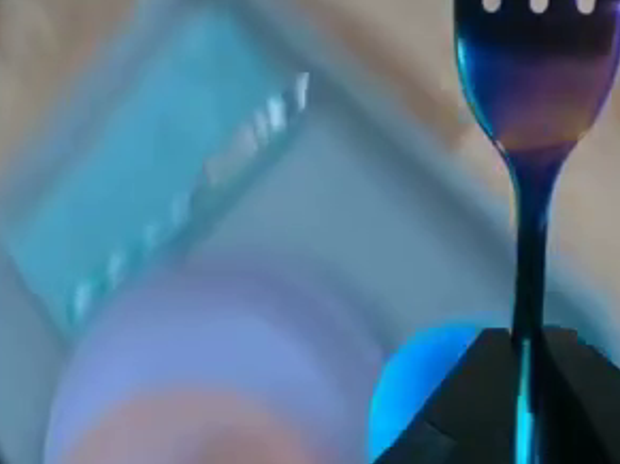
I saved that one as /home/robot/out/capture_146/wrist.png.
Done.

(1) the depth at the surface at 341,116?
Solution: approximately 45.0 centimetres
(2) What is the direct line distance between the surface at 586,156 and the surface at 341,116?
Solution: approximately 16.0 centimetres
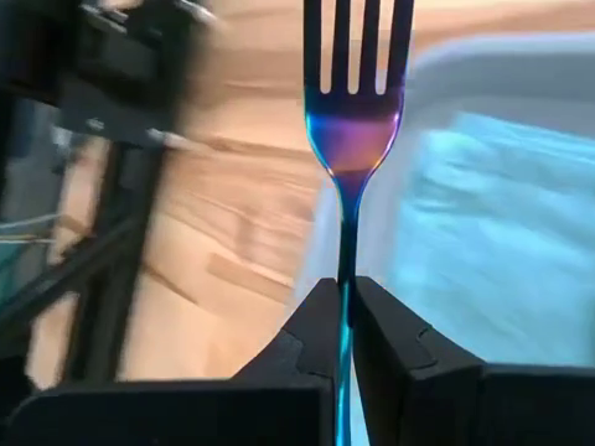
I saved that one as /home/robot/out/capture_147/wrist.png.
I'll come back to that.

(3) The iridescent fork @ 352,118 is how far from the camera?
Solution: approximately 10.0 centimetres
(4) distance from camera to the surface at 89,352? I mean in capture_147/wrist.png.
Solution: approximately 39.2 centimetres
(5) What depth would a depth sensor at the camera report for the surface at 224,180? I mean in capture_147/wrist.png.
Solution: approximately 31.6 centimetres
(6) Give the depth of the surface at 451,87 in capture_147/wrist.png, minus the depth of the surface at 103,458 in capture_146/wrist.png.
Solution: -26.9 centimetres
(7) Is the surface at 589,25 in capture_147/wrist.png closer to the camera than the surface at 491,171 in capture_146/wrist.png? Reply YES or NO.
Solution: YES
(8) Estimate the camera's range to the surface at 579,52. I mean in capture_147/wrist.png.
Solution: approximately 16.1 centimetres
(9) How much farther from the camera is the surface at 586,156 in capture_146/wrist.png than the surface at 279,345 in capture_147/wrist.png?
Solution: 29.4 centimetres
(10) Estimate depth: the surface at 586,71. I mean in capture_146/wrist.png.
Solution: approximately 9.6 centimetres
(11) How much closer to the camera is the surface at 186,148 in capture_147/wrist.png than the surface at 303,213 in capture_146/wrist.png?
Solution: 10.4 centimetres
